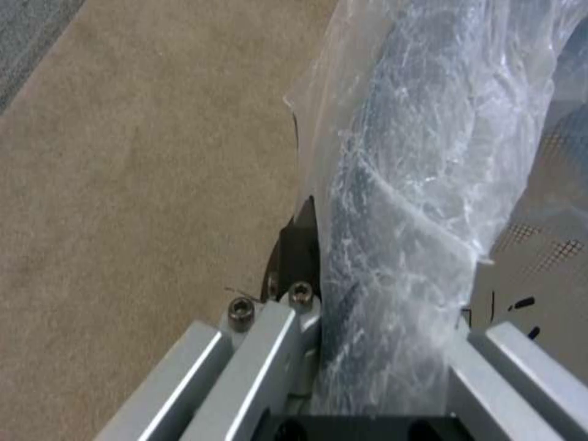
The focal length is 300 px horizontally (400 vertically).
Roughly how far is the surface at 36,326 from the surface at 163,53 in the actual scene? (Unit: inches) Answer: 15.3
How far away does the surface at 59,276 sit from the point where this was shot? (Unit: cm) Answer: 38.5
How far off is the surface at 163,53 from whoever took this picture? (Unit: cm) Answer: 55.0
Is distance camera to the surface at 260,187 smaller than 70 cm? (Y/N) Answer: Y
